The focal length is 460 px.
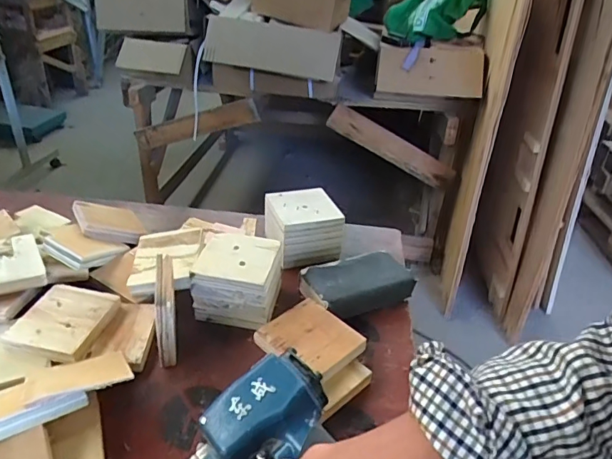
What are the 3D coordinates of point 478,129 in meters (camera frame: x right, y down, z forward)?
(0.518, -0.301, 1.399)

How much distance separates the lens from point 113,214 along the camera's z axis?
68.2 cm

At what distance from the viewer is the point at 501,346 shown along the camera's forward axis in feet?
5.141

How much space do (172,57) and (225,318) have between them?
0.971m

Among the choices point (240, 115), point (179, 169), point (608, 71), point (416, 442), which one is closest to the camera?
point (416, 442)

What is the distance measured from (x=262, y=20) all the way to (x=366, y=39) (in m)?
0.287

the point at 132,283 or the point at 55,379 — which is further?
the point at 132,283

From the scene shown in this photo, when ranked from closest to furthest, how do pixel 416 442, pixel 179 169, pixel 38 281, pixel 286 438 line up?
pixel 416 442 < pixel 286 438 < pixel 38 281 < pixel 179 169

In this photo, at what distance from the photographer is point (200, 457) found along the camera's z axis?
381 mm

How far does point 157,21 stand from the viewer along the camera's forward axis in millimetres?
1357

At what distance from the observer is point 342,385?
47.0 centimetres

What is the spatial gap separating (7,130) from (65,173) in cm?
27.5

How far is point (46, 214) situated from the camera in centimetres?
68.3

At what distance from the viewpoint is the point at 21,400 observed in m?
0.379

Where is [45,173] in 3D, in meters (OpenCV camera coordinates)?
(-1.123, -0.241, 2.002)

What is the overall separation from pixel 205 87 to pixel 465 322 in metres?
1.112

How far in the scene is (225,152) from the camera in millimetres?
2455

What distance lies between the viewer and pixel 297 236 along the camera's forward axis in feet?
2.051

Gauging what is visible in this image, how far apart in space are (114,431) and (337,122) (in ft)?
3.741

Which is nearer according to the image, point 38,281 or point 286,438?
point 286,438

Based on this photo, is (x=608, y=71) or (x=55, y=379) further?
(x=608, y=71)

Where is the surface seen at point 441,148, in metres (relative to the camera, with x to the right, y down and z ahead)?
(0.417, -0.249, 1.427)

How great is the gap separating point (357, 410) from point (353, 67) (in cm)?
139.2
